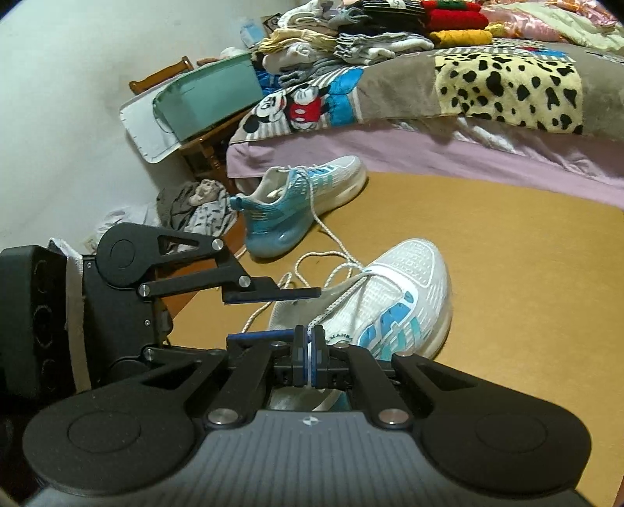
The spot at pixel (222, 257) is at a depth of 169 millimeters.
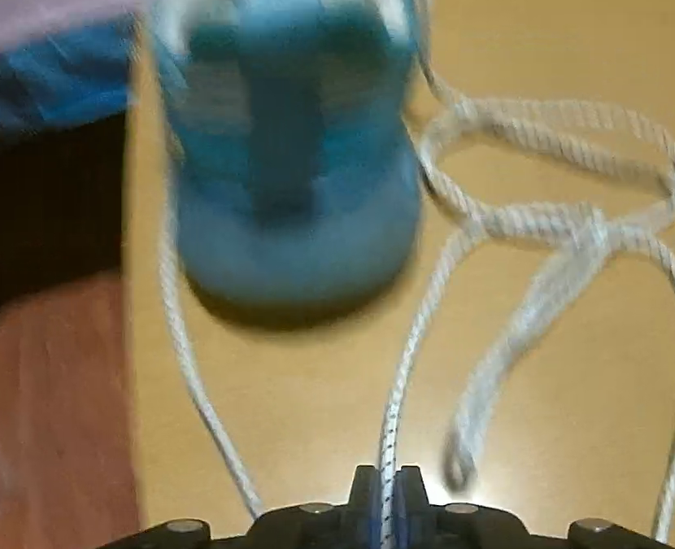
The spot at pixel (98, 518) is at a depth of 477 millimeters.
